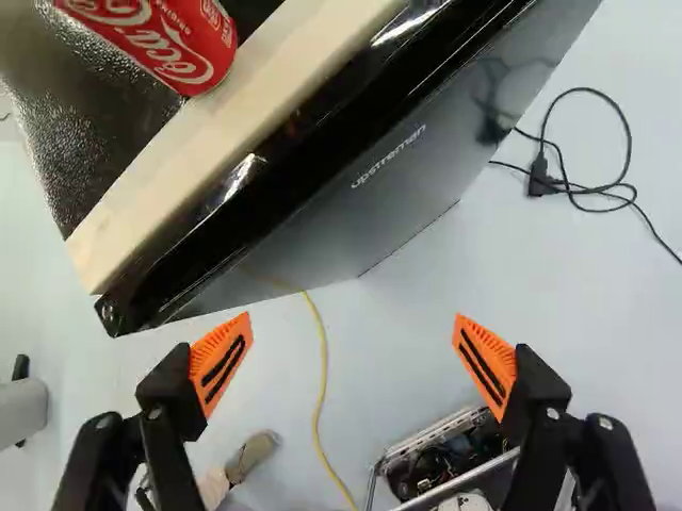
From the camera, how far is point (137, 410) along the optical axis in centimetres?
116.9

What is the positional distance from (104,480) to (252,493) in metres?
1.349

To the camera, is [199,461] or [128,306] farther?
[199,461]

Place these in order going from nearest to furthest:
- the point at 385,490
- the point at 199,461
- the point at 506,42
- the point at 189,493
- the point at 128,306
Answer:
the point at 189,493, the point at 506,42, the point at 128,306, the point at 385,490, the point at 199,461

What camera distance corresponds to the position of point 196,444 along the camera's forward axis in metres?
1.112

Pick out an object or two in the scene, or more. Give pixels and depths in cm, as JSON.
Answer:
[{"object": "red can", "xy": [176, 43], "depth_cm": 12.2}]

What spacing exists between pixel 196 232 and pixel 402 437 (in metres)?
1.027

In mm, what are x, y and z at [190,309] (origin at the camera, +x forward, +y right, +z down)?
(215, -136, 36)

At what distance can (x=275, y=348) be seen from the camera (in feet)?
3.338

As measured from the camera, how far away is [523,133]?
0.838 meters

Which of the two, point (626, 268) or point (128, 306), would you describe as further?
point (626, 268)

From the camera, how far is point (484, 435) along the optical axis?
75.7cm

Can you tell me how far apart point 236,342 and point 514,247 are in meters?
0.929

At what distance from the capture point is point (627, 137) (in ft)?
2.533

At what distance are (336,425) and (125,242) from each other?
1016 mm

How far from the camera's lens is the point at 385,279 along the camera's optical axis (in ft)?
3.046

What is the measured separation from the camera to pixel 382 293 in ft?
3.056

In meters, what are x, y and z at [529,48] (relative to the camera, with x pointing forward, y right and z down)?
(0.185, 0.133, -0.164)
